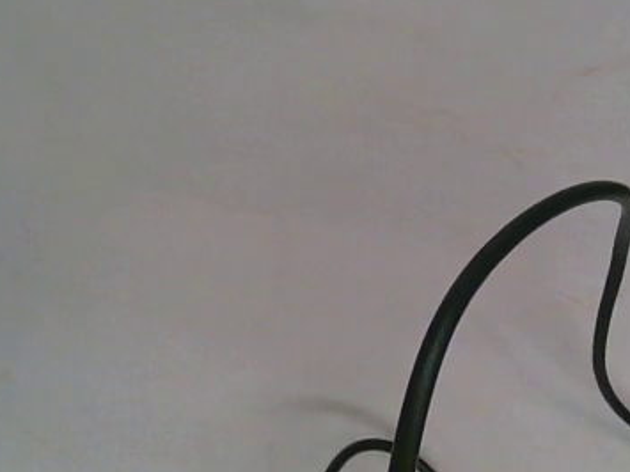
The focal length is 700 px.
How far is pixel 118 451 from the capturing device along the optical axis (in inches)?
7.57

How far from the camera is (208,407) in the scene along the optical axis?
7.66 inches

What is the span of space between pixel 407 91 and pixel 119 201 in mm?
91

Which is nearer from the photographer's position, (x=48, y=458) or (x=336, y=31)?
(x=48, y=458)

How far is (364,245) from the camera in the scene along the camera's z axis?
20.5 cm

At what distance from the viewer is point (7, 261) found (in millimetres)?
204

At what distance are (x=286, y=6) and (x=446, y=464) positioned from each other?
0.478 feet

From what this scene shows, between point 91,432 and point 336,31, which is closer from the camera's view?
point 91,432

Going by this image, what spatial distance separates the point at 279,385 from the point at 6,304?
79mm

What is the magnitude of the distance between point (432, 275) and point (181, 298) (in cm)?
7.2

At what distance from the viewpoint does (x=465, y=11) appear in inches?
8.72

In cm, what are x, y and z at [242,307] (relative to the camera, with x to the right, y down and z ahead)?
(-2.0, 2.1, 20.1)

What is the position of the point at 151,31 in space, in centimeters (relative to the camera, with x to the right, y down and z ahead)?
(-4.9, -6.2, 21.9)

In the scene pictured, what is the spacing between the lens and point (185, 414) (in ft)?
0.64

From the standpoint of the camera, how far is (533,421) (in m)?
0.19

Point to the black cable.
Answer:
(430,364)

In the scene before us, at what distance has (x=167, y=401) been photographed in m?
0.20
